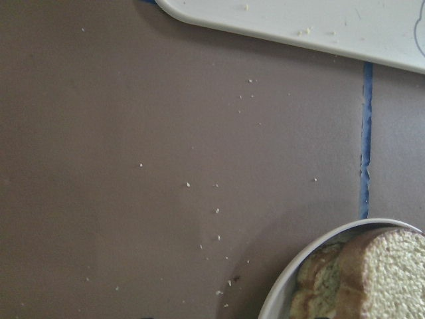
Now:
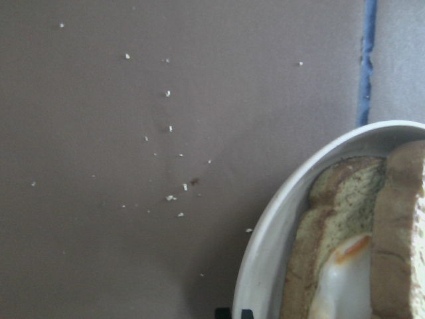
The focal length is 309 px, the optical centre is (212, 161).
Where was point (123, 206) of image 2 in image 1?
[183, 301]
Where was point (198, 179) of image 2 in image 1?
[239, 276]
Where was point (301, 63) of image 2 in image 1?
[315, 179]
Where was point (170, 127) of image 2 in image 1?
[219, 236]
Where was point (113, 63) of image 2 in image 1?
[179, 190]
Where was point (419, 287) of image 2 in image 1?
out of view
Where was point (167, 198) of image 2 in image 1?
[216, 293]
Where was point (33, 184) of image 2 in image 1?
[118, 288]
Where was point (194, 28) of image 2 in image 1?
[237, 158]
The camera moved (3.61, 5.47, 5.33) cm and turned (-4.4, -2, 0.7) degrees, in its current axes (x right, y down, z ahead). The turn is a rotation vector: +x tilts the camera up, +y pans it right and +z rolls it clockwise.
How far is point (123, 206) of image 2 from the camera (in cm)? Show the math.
In image 1: (183, 301)
Lens distortion: small
Without the rotation = (183, 301) rotated by (4.4, 2, -0.7) degrees = (196, 273)
Shift in x = 196 - 123 = 73 px
Pixels from centre = 196 - 212 = -16 px
Depth = (focal length × move right - pixels from centre × move ahead) / shift = (309 × 3.61 - (-16) × 5.33) / 73 = (1115.49 - (-85.28)) / 73 = 1200.77 / 73 = 16.4 cm
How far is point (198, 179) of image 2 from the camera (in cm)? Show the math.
In image 1: (239, 276)
Lens distortion: small
Without the rotation = (239, 276) rotated by (4.4, 2, -0.7) degrees = (250, 250)
Shift in y = 250 - 179 = 71 px
Pixels from centre = 250 - 161 = 89 px
Depth = (focal length × move down - pixels from centre × move ahead) / shift = (309 × 5.47 - 89 × 5.33) / 71 = (1690.23 - 474.37) / 71 = 1215.86 / 71 = 17.1 cm
